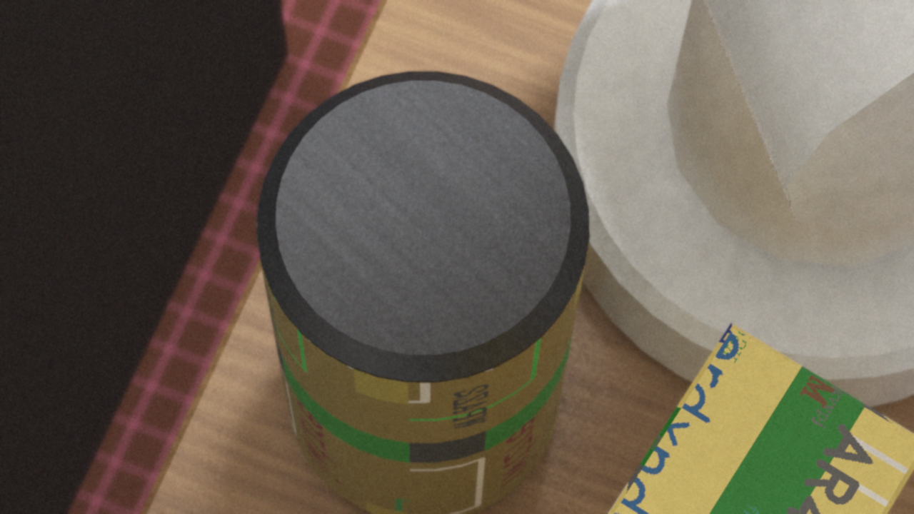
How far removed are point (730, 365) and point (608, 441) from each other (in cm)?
19.4

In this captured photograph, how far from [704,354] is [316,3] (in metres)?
0.97

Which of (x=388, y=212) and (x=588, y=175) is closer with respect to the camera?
(x=388, y=212)

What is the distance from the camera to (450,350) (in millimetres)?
451

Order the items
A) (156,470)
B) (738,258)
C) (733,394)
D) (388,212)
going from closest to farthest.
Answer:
1. (733,394)
2. (388,212)
3. (738,258)
4. (156,470)

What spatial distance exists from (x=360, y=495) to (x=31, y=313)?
637 millimetres

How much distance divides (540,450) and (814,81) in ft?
0.55

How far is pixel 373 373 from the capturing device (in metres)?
0.45

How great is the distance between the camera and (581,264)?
1.513 ft

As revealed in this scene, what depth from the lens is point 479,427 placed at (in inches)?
19.33

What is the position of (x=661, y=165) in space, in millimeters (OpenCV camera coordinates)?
(49, -22, 559)

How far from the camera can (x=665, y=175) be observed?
0.56 m

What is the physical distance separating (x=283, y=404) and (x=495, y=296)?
0.13 metres

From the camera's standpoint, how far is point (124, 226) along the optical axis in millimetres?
1262

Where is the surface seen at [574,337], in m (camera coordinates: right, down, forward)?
(0.029, 0.020, 0.581)

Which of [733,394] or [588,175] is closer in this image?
[733,394]

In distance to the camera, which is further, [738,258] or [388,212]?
[738,258]

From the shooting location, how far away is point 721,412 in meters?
0.38

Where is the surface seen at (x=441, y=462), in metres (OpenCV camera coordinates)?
(-0.003, 0.045, 0.509)

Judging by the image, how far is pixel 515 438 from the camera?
1.692 ft

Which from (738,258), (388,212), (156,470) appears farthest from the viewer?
(156,470)

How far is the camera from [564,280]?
0.46m

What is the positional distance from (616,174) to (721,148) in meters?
0.04
